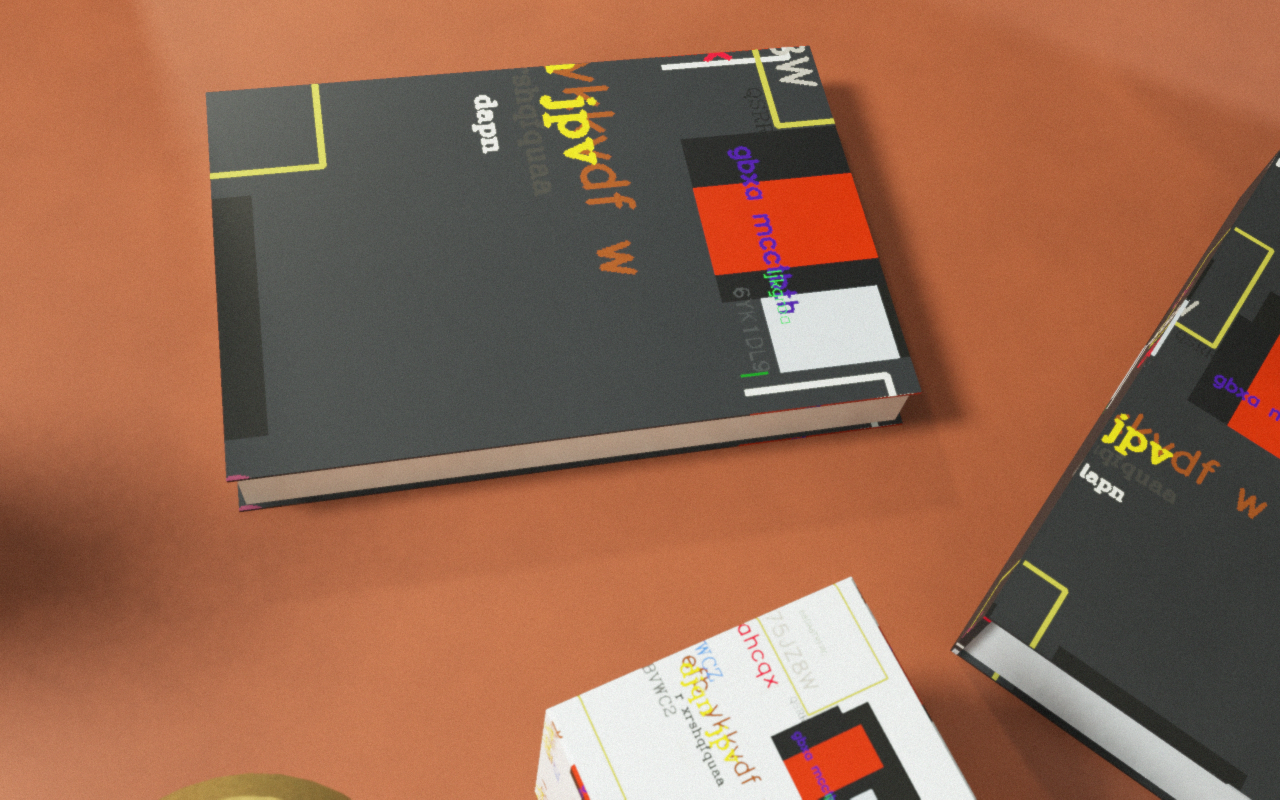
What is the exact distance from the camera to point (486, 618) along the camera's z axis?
1.103 feet

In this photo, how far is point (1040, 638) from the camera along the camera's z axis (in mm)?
318

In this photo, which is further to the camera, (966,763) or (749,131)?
(749,131)

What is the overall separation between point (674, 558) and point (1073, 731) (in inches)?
4.36

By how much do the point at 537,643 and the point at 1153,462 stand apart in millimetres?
167

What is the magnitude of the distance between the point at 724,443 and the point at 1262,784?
0.510ft

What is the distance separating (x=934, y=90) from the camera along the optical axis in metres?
0.43

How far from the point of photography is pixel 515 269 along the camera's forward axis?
0.36 m

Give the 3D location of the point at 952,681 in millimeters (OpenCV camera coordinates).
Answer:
(81, 73, 341)

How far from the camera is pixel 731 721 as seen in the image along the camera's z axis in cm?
25.2

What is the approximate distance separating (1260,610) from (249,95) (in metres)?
0.31

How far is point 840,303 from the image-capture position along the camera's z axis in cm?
36.8

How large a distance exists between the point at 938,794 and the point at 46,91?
327 millimetres

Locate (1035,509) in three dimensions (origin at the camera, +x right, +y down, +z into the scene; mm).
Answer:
(110, 30, 366)

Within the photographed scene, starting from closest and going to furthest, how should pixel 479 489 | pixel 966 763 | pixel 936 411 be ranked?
pixel 966 763 → pixel 479 489 → pixel 936 411

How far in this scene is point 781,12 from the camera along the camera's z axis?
0.45 meters

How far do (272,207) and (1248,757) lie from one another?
28.6 cm

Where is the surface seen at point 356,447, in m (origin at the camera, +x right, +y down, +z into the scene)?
(-0.072, 0.012, 0.333)

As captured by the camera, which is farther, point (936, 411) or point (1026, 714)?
point (936, 411)

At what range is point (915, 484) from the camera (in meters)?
0.37

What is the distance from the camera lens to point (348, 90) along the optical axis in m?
0.39

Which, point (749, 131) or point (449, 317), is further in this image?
point (749, 131)

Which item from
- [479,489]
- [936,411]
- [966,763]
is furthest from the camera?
[936,411]
